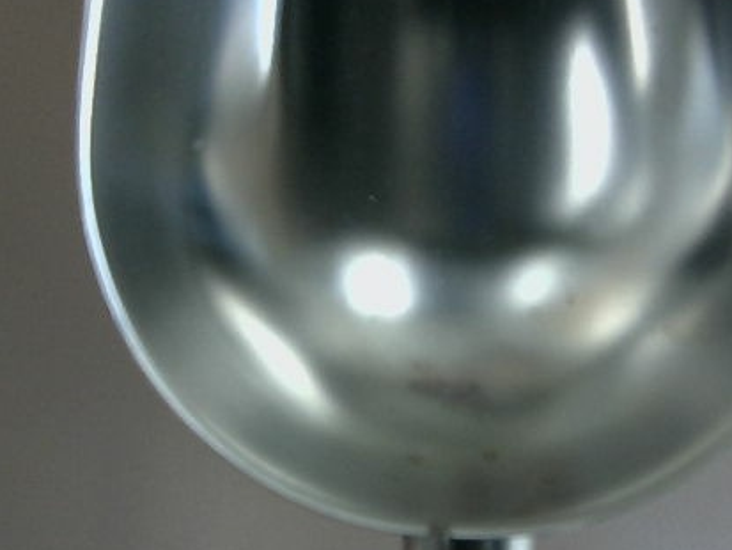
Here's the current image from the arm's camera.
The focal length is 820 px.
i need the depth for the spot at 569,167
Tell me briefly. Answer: The camera sees the spot at 569,167 at a depth of 15.6 centimetres.
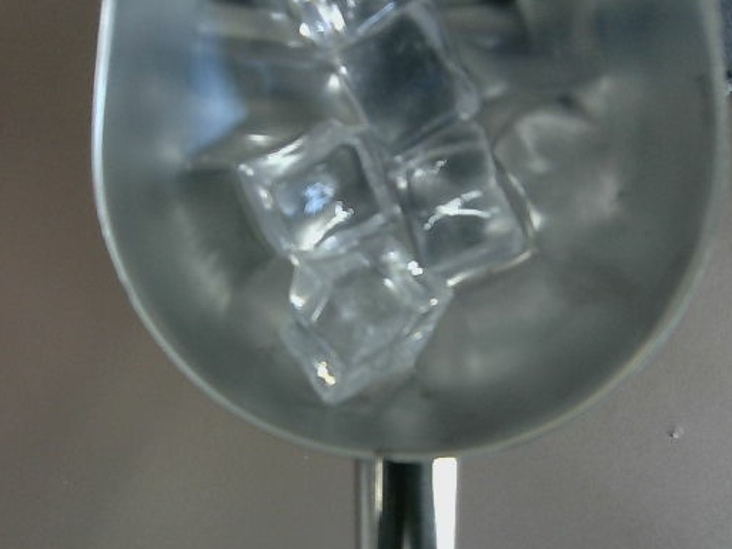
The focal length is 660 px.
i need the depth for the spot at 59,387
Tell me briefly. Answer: The camera sees the spot at 59,387 at a depth of 31.3 centimetres.
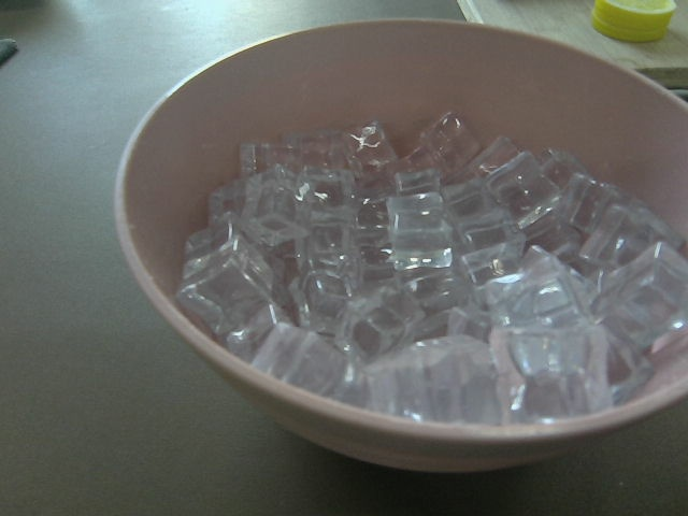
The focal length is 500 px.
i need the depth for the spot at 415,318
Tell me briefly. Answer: The camera sees the spot at 415,318 at a depth of 16.9 centimetres.
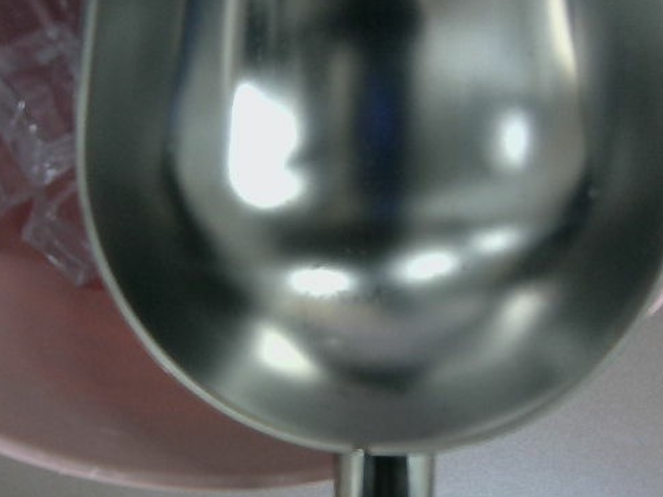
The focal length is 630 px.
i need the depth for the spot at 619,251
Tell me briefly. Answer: The camera sees the spot at 619,251 at a depth of 11.5 centimetres.
